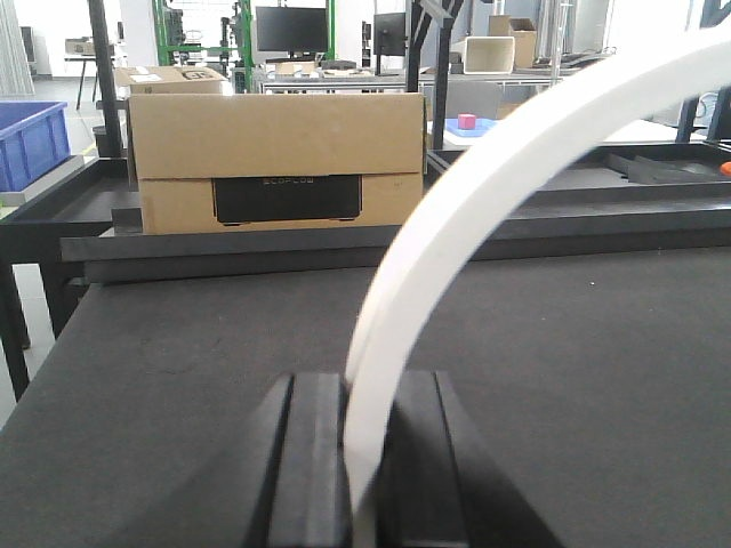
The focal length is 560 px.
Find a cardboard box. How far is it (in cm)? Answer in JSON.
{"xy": [237, 162], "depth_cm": 88.0}
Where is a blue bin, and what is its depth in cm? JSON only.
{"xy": [34, 137], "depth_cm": 146.1}
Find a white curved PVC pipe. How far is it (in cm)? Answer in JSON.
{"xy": [560, 125], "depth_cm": 8.2}
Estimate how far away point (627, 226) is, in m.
1.000
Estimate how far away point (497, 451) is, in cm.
55.9
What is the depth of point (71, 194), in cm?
146.9
